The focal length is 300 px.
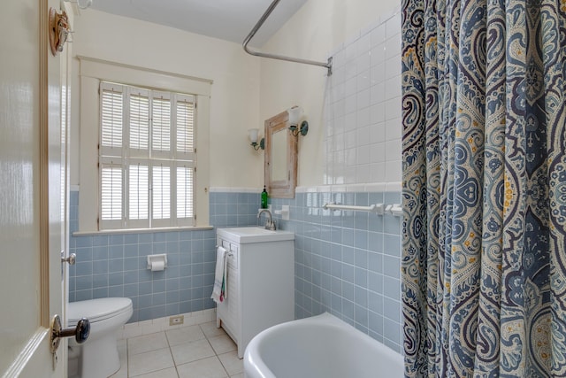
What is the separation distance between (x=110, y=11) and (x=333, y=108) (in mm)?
2177

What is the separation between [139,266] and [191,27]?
2307 mm

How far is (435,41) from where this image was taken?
0.88 metres

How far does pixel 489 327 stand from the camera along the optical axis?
67 centimetres

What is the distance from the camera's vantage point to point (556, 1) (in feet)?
2.11

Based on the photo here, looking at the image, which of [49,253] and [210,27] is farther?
[210,27]

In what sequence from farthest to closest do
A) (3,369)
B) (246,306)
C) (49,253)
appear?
(246,306) > (49,253) > (3,369)

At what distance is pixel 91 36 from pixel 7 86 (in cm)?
270

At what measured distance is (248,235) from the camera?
2340mm

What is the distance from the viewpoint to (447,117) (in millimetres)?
804

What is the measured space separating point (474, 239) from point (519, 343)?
0.22 m

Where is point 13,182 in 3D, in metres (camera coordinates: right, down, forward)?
(-0.45, -0.01, 0.50)

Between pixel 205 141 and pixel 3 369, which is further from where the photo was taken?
pixel 205 141

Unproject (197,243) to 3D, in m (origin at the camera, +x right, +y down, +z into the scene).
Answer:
(-0.84, 0.54, 2.96)

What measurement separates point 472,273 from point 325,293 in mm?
1547

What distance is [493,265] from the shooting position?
26.3 inches

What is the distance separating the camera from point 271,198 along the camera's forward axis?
2.96 meters

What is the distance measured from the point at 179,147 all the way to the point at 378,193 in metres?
2.01

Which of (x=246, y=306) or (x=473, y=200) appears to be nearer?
(x=473, y=200)

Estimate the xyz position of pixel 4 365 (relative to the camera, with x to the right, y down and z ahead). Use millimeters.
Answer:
(-420, 266, 452)

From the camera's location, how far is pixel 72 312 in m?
2.10

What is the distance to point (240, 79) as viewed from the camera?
3.21 m

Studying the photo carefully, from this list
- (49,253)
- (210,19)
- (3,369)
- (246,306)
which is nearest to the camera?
(3,369)
